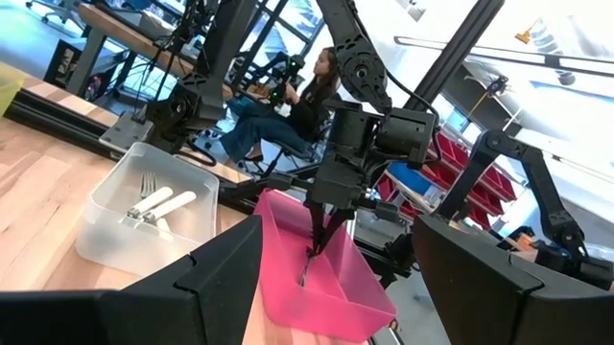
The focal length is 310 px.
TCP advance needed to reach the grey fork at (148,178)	0.319 m
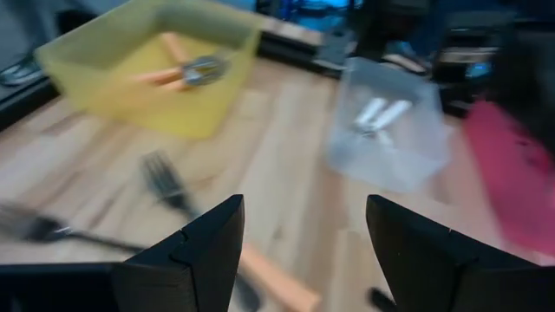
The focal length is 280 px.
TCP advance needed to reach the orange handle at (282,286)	0.078 m
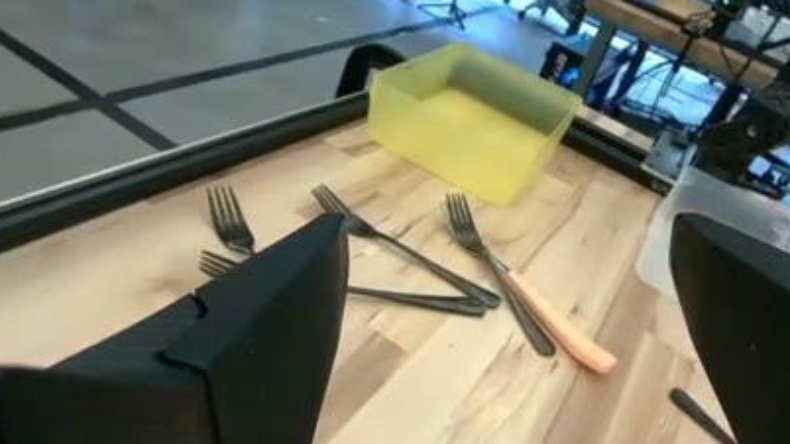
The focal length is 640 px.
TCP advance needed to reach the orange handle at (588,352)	0.285 m
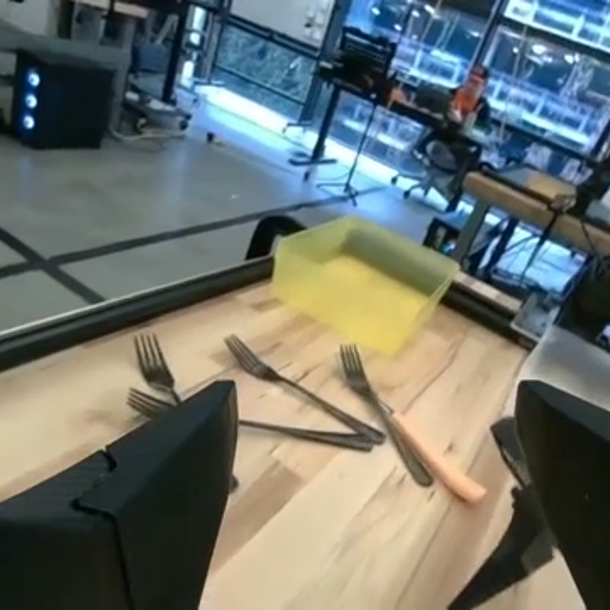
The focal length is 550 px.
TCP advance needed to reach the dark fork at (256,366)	0.377 m
